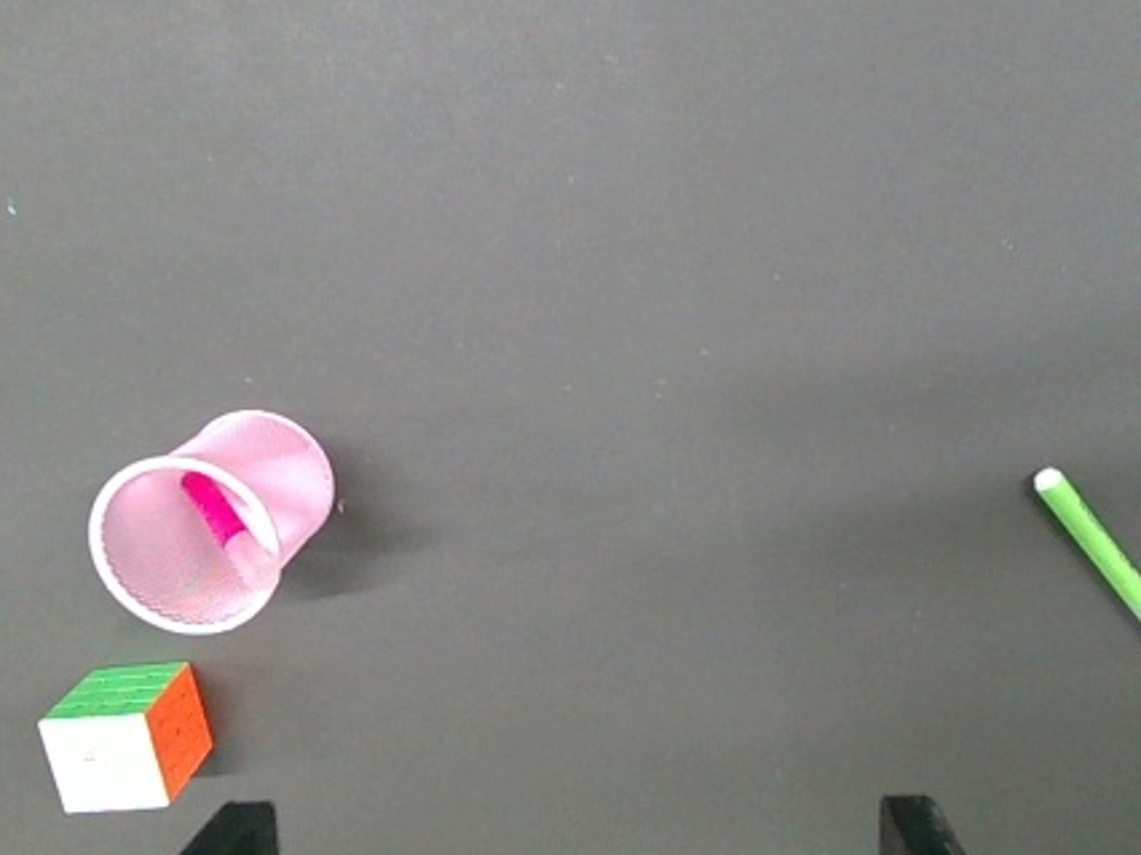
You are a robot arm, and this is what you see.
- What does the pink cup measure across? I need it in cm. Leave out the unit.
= 8.4
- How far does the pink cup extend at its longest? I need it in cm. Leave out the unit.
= 12.4
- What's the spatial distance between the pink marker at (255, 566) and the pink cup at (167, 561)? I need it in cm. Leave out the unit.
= 7.5
